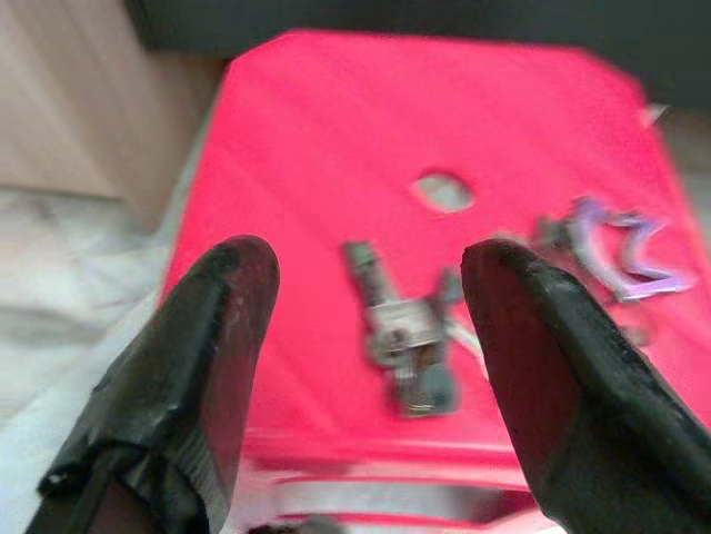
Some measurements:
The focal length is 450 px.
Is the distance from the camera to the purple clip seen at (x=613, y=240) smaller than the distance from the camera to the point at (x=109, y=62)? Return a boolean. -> true
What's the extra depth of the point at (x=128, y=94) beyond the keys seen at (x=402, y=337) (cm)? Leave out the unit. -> 41.9
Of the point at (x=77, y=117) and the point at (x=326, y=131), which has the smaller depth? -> point at (x=326, y=131)
